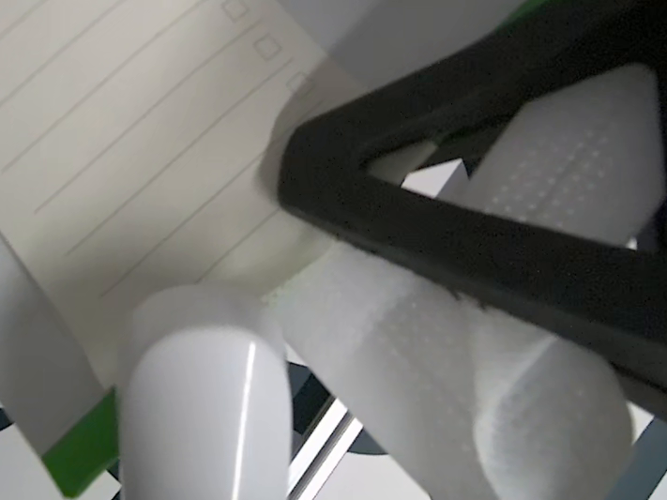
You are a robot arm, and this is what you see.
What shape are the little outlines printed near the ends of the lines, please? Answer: Small squares
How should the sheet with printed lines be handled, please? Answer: Gently, to avoid creasing or tearing
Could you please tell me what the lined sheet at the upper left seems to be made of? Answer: Most likely paper
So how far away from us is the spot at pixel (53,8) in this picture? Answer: 11.0 cm
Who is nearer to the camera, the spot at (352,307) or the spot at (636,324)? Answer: The spot at (636,324)
